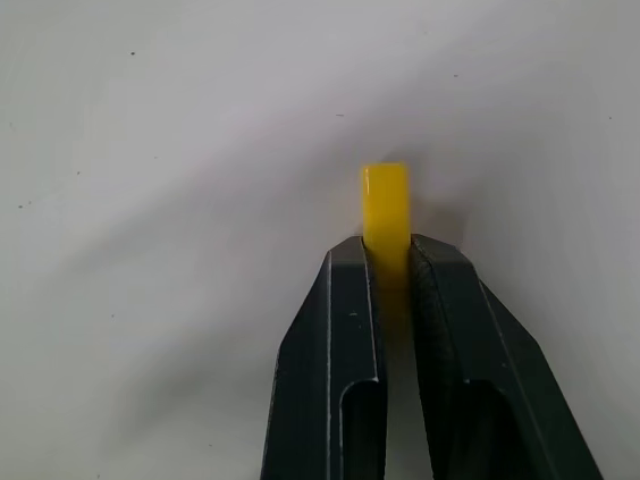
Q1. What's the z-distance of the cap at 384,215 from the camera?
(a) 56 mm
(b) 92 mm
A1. b

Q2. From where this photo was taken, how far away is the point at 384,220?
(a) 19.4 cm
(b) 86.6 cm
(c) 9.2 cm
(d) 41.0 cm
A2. c

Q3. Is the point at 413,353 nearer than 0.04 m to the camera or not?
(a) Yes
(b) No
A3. b

